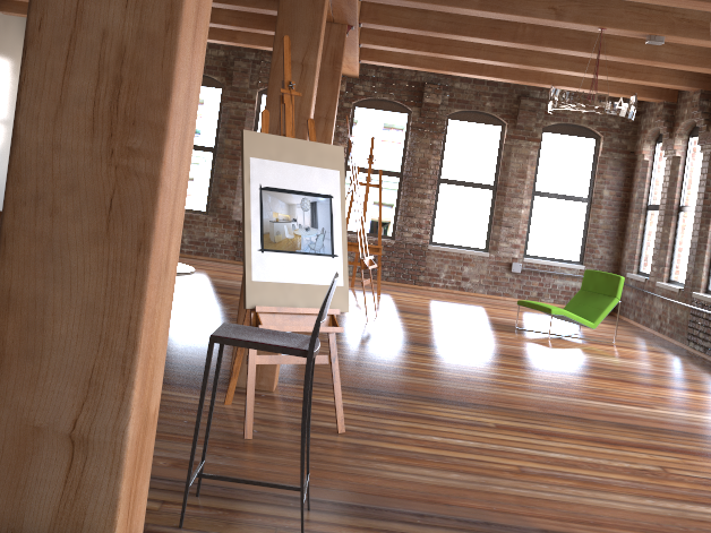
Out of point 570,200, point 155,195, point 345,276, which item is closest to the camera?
point 155,195

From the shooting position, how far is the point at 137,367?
1.90m

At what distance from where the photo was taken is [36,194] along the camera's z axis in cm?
187

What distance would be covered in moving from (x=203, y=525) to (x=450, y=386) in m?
3.82

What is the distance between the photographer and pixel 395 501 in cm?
441

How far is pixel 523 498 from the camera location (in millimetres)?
4734

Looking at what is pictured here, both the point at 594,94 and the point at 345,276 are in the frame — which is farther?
the point at 594,94

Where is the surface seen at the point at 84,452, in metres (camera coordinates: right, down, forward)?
(-0.51, 0.35, 1.90)

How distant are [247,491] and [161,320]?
237cm

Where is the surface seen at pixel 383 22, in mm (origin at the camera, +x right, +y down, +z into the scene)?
(294, -2592, 10517)

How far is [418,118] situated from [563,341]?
537 centimetres

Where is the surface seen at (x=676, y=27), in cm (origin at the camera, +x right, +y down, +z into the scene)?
(293, -218, 906)

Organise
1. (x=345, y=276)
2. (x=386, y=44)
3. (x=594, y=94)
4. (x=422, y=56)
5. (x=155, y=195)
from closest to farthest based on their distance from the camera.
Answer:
(x=155, y=195) < (x=345, y=276) < (x=594, y=94) < (x=386, y=44) < (x=422, y=56)

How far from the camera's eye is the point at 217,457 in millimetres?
4723

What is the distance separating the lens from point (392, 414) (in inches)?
243

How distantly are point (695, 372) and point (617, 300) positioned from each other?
64.8 inches

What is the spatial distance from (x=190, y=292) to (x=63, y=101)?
927cm

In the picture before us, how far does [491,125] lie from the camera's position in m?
15.6

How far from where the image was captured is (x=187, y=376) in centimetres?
649

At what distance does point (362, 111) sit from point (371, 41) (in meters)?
3.61

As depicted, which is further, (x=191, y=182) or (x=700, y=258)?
(x=191, y=182)

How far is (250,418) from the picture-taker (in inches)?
202

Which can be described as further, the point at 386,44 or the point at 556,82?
the point at 556,82
